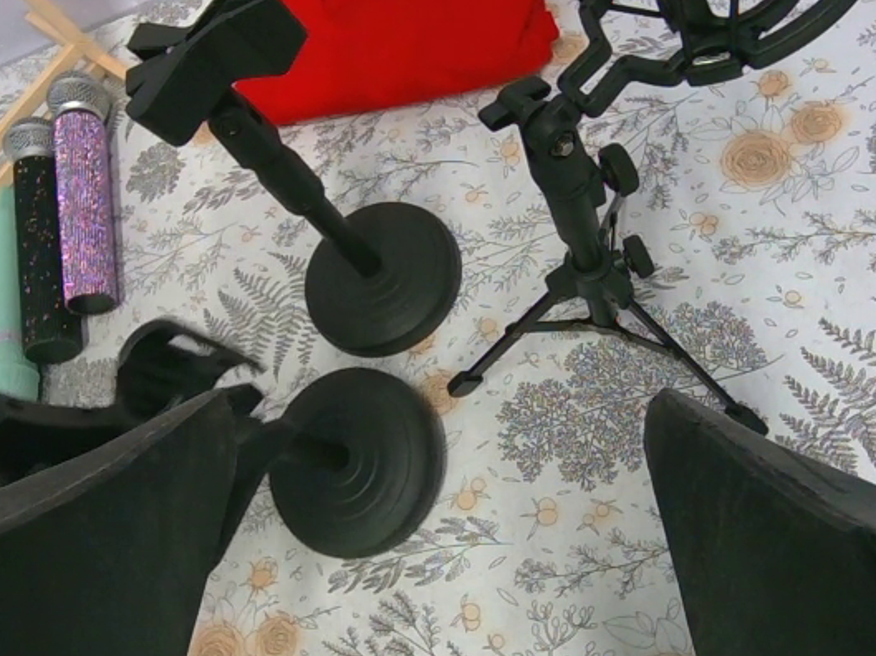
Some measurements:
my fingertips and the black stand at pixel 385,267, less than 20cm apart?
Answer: No
